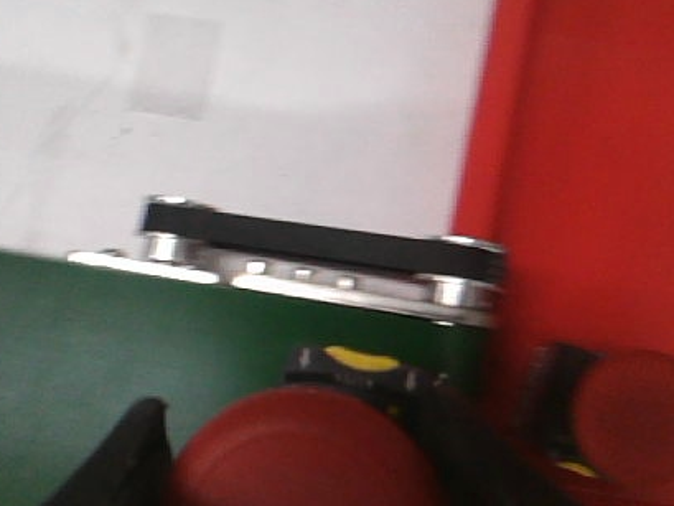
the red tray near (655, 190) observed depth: 31.9 centimetres
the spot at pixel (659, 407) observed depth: 23.4 centimetres
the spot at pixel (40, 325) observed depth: 23.9 centimetres
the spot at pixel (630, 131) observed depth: 32.2 centimetres
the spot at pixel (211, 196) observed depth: 31.3 centimetres
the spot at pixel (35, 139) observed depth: 31.4 centimetres
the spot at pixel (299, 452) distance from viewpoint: 9.0 centimetres
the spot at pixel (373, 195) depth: 31.6 centimetres
